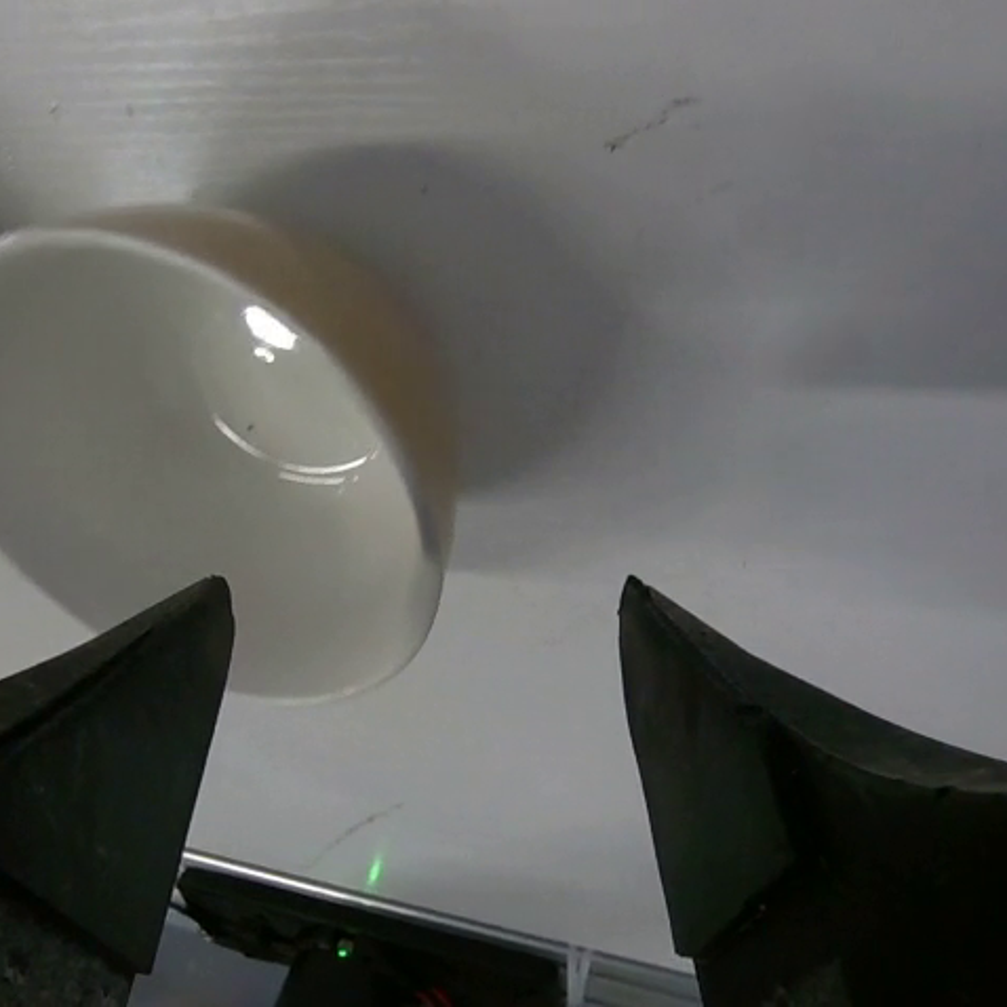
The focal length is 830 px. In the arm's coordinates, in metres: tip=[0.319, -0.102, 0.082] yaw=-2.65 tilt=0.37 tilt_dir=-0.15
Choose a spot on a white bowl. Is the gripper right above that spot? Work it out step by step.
White bowl: at (169, 397)
Where the gripper would land: (438, 565)
Gap right in the image: about -0.084 m
Gap up in the image: about 0.000 m
Image right, in the arm's axes = (cos(yaw), sin(yaw)) = (cos(-2.65), sin(-2.65)) = (-0.882, -0.472)
Image up, in the arm's axes = (-sin(yaw), cos(yaw)) = (0.472, -0.882)
Move = gap right * image right + gap up * image up = -0.084 * (-0.882, -0.472) + 0.000 * (0.472, -0.882) = (0.074, 0.040) m
Goal = tip + move = (0.319, -0.102) + (0.074, 0.040) = (0.393, -0.062) m
Length of the move = sqrt(0.074^2 + 0.040^2) = 0.084 m
Lined up (within 0.02 m)? 0.084 >= 0.02, so no
